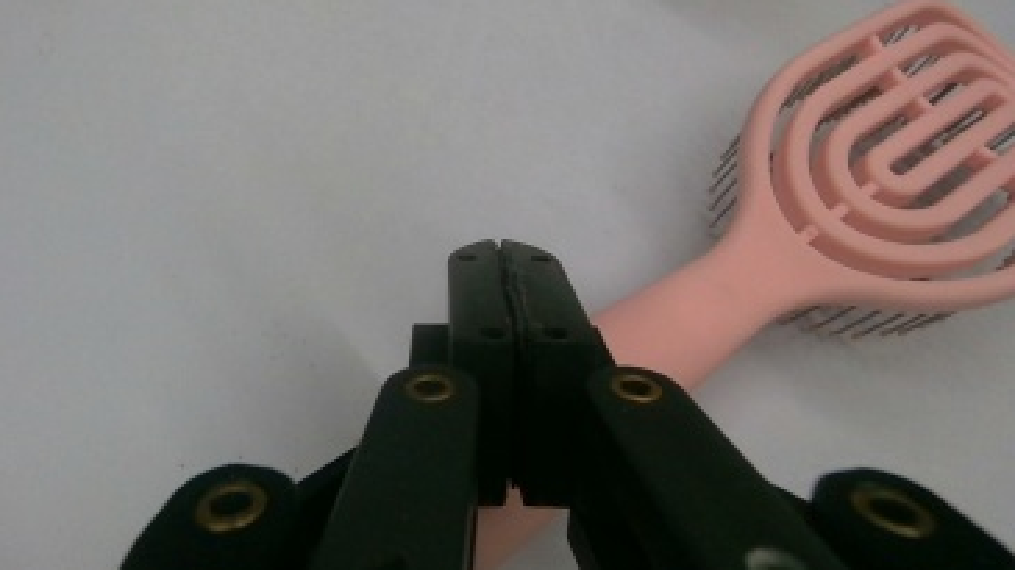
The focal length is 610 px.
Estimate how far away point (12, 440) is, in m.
0.118
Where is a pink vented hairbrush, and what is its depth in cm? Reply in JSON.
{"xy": [877, 173], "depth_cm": 12.9}
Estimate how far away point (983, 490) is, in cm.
13.7
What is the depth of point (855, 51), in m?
0.155
